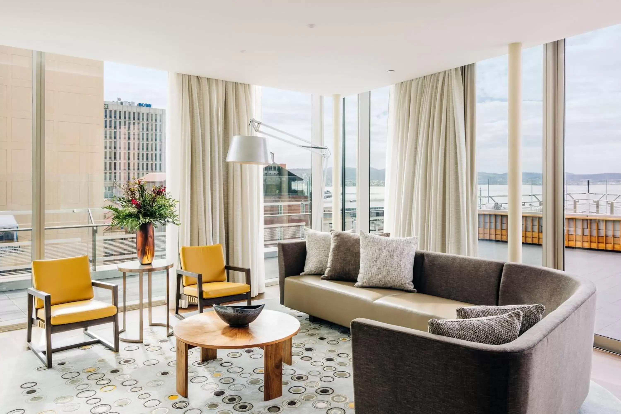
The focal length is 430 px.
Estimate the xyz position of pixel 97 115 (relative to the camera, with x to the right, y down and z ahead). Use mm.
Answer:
(-2196, -942, 4469)

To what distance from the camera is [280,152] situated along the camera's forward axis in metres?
5.92

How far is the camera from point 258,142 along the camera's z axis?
383cm

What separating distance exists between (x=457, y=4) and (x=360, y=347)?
92.8 inches

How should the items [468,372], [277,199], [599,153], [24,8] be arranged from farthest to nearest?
[277,199] → [599,153] → [24,8] → [468,372]

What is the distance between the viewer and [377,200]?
5.94m

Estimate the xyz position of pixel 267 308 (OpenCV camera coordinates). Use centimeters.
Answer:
(-46, 109, 466)

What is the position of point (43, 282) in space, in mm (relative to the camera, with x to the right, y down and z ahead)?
(-2100, 597, 3414)

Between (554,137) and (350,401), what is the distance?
2.86 meters

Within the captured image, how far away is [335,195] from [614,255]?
10.6 ft

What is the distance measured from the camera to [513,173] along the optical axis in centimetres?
372

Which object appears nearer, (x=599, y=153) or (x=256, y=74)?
(x=599, y=153)

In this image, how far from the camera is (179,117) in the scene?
4773 mm

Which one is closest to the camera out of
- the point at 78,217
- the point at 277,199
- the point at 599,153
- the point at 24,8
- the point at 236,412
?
the point at 236,412

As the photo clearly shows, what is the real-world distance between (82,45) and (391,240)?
319 centimetres

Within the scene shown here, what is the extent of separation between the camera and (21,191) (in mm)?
4059

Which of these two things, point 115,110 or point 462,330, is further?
point 115,110

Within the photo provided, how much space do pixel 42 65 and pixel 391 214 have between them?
4.03 metres

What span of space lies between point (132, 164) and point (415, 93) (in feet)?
10.6

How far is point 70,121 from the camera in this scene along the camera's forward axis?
4.31 meters

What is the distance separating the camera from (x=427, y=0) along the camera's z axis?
9.36ft

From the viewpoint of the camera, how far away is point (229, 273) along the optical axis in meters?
5.23
